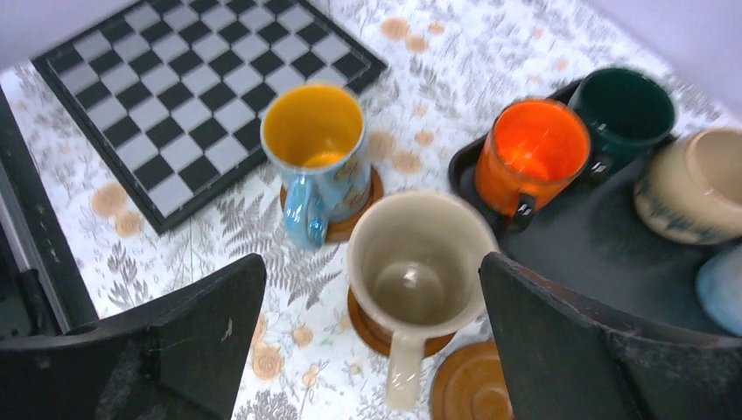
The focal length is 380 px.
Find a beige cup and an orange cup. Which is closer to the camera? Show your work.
Beige cup: at (689, 184), depth ≈ 31.9 cm
Orange cup: at (534, 155), depth ≈ 38.0 cm
Depths: 31.9 < 38.0
Answer: beige cup
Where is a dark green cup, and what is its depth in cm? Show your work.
Pixel: (622, 104)
Edge pixels: (587, 76), (640, 155)
Span in the image = √((640 - 587)² + (155 - 76)²) = 95 px
Physical span ≈ 9.1 cm
Distance = focal length × physical span / span in the image = 380 × 9.1 / 95 = 36.4 cm
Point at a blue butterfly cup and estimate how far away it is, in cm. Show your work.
Pixel: (312, 133)
Edge pixels: (300, 87), (338, 222)
Span in the image = √((338 - 300)² + (222 - 87)²) = 140 px
Physical span ≈ 13.0 cm
Distance = focal length × physical span / span in the image = 380 × 13.0 / 140 = 35.3 cm
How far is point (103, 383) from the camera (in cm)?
6.1
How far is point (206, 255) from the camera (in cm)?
38.8
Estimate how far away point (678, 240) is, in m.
0.358
